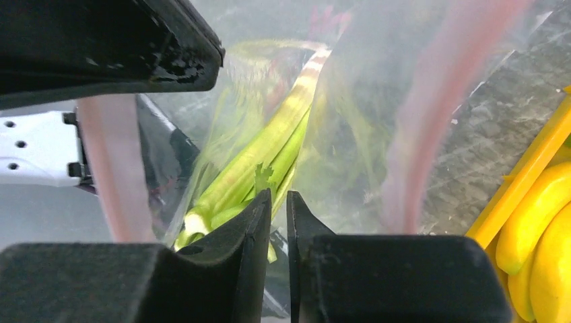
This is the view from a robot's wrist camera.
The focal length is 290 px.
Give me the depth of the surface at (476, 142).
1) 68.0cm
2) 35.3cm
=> 2)
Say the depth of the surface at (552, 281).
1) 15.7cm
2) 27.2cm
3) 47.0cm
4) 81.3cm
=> 2)
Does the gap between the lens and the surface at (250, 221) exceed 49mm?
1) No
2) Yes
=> 2)
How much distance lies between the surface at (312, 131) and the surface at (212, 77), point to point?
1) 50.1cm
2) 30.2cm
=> 2)
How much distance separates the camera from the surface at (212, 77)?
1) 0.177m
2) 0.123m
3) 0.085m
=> 3)
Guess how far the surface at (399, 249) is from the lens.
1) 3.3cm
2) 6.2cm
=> 1)
